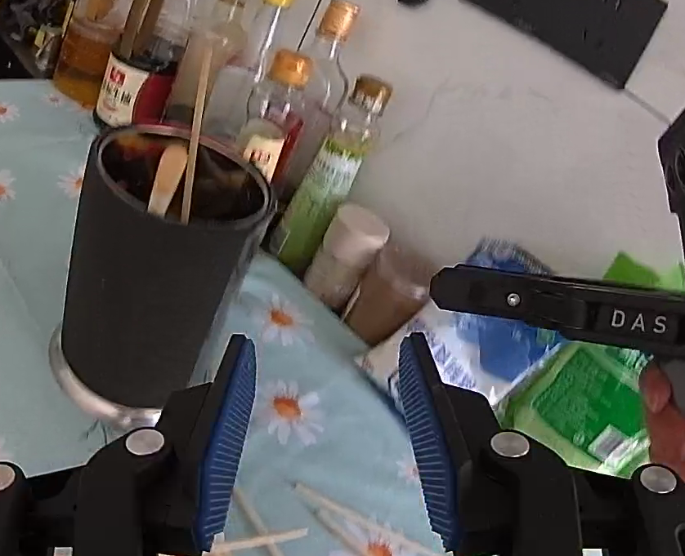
depth at pixel (x=387, y=468) (centimeters) = 37.3
more distant: pixel (x=431, y=464) or pixel (x=388, y=362) = pixel (x=388, y=362)
camera proximity pixel (x=524, y=446) vs pixel (x=400, y=547) = pixel (x=524, y=446)
depth to pixel (x=216, y=163) (centimeters) = 30.4
depth at pixel (x=64, y=209) (centimeters) = 42.6
estimated 3D distance, pixel (x=400, y=547) to pixel (x=216, y=163) (centimeters) = 28.9
distance from pixel (x=388, y=362) to pixel (x=387, y=468) (centimeters) = 9.2
